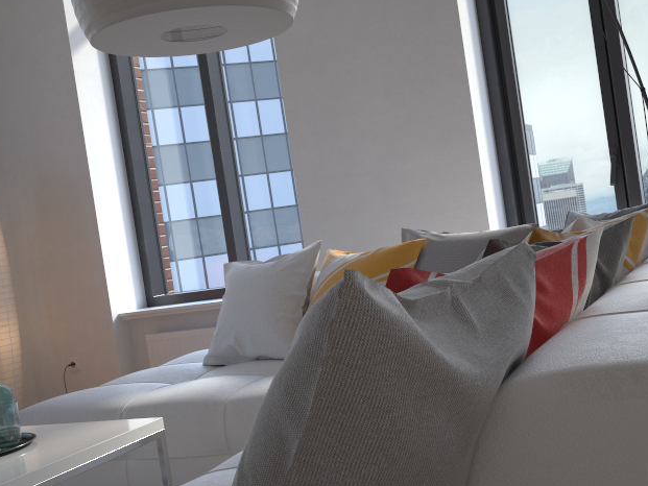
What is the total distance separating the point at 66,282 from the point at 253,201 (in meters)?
1.20

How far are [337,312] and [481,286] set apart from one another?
34 cm

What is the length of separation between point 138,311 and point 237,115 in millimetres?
1285

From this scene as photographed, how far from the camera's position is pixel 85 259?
5.47m

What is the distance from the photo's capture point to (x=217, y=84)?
18.0ft

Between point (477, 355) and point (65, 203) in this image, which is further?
point (65, 203)

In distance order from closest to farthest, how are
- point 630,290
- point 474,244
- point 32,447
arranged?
point 630,290, point 32,447, point 474,244

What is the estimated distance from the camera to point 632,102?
4.54 metres

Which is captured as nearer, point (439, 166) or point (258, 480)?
point (258, 480)

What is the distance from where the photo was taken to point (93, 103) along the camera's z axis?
5524 mm

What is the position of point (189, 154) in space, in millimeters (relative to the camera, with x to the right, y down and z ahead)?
(-814, -534, 5667)

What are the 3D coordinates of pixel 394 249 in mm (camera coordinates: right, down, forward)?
(267, 26, 3469)

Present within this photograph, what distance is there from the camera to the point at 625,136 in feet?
14.6

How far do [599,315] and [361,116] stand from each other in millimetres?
3524

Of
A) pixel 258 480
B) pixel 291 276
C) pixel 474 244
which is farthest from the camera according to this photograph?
pixel 291 276

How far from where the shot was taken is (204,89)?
17.9 ft

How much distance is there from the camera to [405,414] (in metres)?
0.76

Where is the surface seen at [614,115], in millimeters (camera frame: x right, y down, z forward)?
(1441, -635, 4540)

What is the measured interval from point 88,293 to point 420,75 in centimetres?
236

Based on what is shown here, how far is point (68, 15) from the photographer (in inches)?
214

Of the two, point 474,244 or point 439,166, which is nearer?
point 474,244

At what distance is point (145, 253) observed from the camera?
18.7ft

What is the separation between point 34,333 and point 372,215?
91.5 inches
